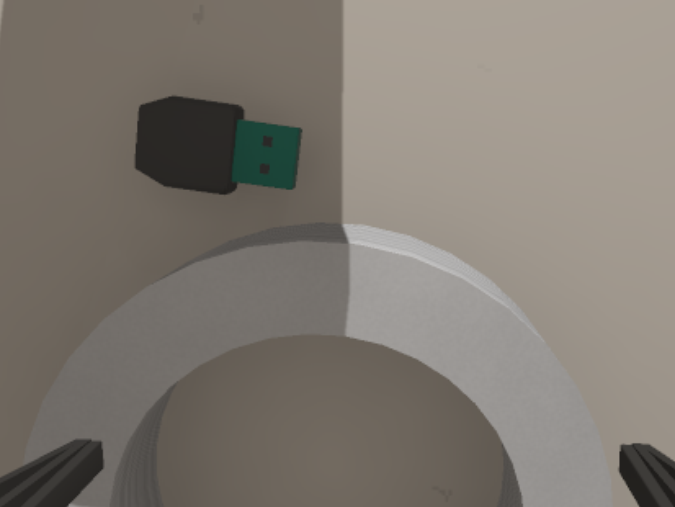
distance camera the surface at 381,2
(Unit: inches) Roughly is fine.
5 inches.

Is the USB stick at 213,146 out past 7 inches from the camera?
No.

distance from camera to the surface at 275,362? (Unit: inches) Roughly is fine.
6 inches.

